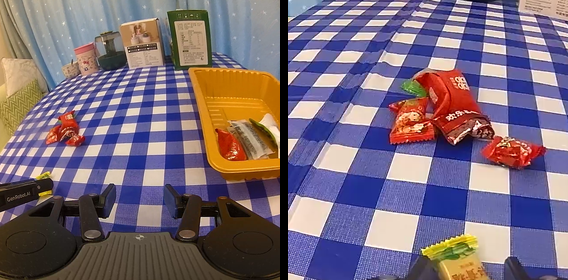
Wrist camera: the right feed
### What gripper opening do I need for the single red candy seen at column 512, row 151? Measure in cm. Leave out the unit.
2.0

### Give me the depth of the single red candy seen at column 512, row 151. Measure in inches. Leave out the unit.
9.1

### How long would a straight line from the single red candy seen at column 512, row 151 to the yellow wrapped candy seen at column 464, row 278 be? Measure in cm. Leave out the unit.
10.2

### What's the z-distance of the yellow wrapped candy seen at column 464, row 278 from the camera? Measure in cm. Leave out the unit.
16.3

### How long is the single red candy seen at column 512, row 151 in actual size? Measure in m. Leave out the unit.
0.036

